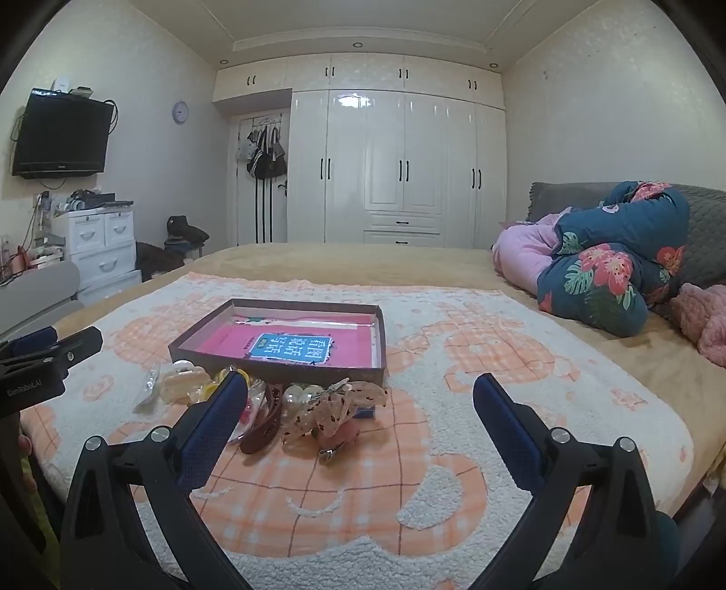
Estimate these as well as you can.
- What's the z-distance of the point at (475,167) from the camera? In centimetres, please.
- Approx. 255 centimeters
- Can you estimate how far the point at (458,464) is from the point at (475,167)? In centimetres, please.
- Approx. 303 centimeters
- Quick one: depth of the point at (446,89)? In centimetres, please.
- Approx. 229 centimeters
- The point at (458,464) and the point at (465,253): which one is nearer to the camera?
- The point at (458,464)
